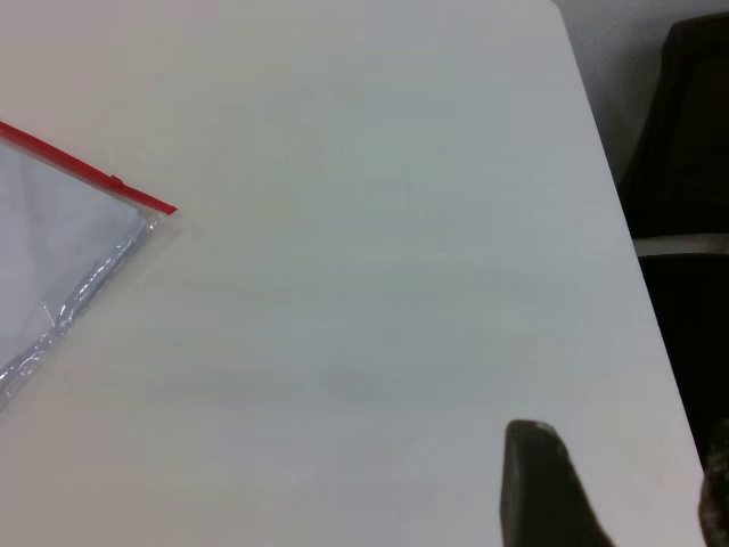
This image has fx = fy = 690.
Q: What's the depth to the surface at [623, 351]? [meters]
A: around 0.530 meters
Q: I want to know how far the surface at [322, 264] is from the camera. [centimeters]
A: around 55.6 centimeters
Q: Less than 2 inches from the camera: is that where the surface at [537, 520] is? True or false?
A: false
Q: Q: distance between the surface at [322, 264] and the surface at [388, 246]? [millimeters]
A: around 57 millimeters
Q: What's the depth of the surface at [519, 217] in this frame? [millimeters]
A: around 593 millimeters
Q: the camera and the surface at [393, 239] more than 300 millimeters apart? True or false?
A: true
